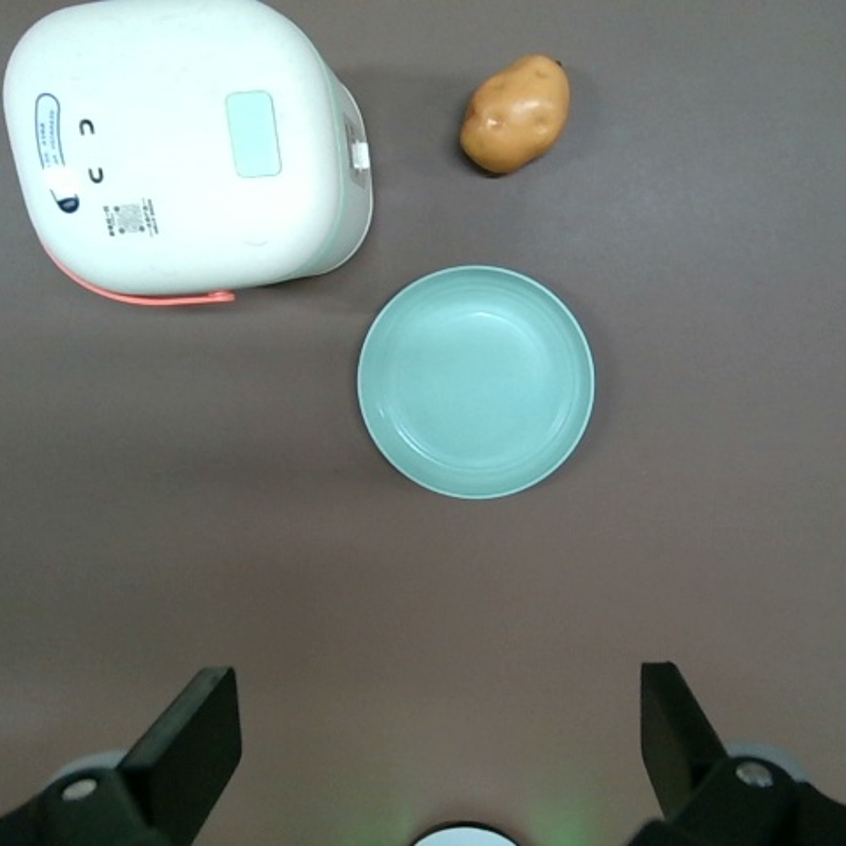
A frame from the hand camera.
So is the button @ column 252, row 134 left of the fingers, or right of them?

Left

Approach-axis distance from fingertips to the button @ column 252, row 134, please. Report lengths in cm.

24.4 cm

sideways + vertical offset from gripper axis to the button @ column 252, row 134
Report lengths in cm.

12.2 cm left; 18.4 cm up

